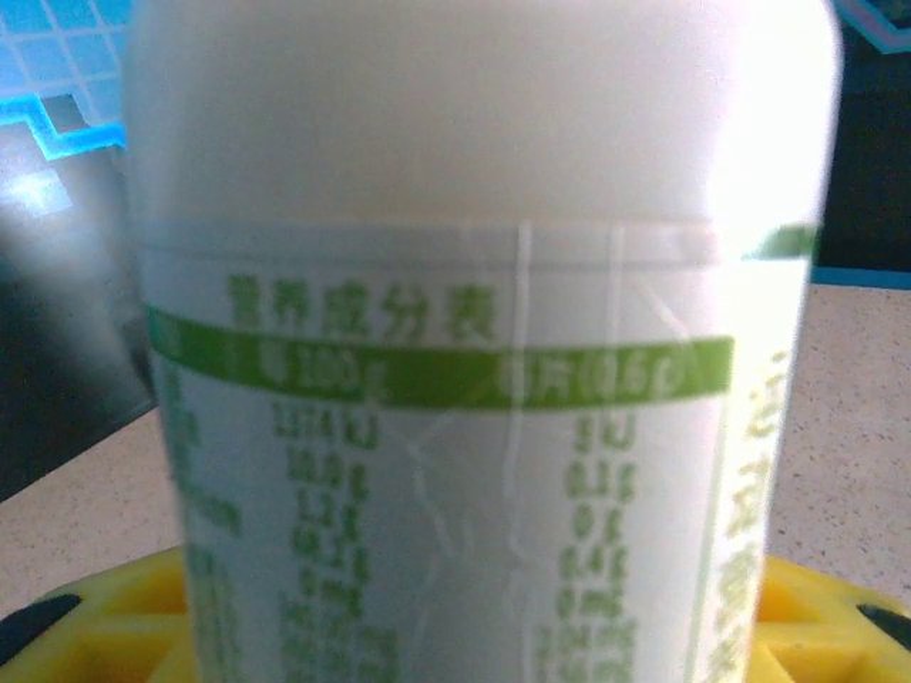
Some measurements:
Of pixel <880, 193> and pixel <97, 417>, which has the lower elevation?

Of pixel <880, 193> and pixel <97, 417>, pixel <97, 417> is lower.

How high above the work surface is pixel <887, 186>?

Measured up from the work surface, pixel <887, 186> is at 7.8cm.

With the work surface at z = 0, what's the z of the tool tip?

The tool tip's height over the work surface is 20.0cm.

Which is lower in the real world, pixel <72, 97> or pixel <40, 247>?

The one that's lower is pixel <40, 247>.

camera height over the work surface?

The lens's height over the work surface is 27.4cm.

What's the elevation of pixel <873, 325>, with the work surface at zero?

Measured up from the work surface, pixel <873, 325> is at 0.0cm.

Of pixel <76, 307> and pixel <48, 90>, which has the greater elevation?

Of pixel <76, 307> and pixel <48, 90>, pixel <48, 90> is higher.

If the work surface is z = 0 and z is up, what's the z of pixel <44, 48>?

Measured up from the work surface, pixel <44, 48> is at 32.6cm.

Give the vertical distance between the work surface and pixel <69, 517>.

Measured up from the work surface, pixel <69, 517> is at 0.0cm.

